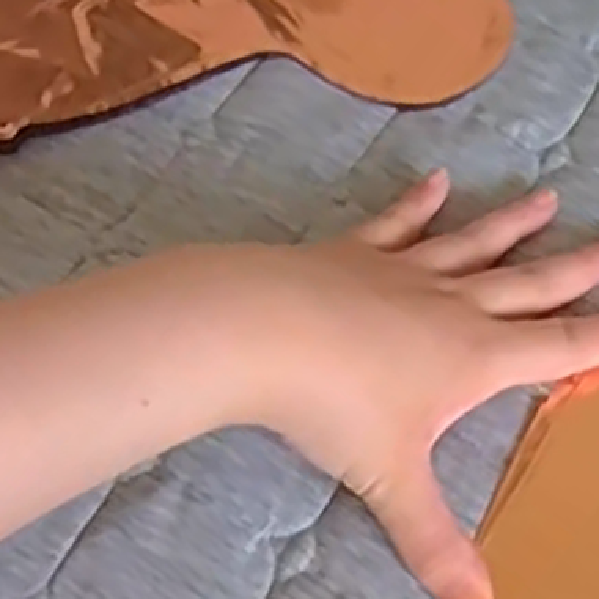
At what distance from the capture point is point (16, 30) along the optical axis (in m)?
0.51

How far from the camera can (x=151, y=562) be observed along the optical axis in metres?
0.40

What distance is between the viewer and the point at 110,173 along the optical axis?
0.48m

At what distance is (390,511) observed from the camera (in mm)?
390

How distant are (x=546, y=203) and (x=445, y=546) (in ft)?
0.48

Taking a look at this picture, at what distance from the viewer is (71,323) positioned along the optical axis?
33.5 cm

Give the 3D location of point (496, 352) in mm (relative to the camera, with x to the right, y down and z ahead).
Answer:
(66, 18, 406)

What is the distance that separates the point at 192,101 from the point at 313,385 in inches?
7.12

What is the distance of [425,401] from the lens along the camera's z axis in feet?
1.29

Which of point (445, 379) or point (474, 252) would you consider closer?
point (445, 379)

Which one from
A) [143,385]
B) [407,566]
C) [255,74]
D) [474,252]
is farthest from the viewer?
[255,74]

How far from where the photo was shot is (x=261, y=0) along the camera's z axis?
21.30 inches

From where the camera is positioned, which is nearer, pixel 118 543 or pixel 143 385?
pixel 143 385

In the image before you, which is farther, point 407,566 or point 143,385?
point 407,566

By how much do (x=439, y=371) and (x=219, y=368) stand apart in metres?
0.08

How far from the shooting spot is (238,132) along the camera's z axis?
0.50 m

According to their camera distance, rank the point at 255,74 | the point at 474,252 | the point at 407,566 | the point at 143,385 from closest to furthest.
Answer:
the point at 143,385 → the point at 407,566 → the point at 474,252 → the point at 255,74

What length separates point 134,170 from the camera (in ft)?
1.60

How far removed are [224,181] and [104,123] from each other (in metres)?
0.06

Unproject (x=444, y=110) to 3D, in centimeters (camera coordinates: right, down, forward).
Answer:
(6.1, -7.9, 50.0)

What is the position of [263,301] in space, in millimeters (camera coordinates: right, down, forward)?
(-11, 0, 361)

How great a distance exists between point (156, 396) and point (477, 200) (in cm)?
18.5
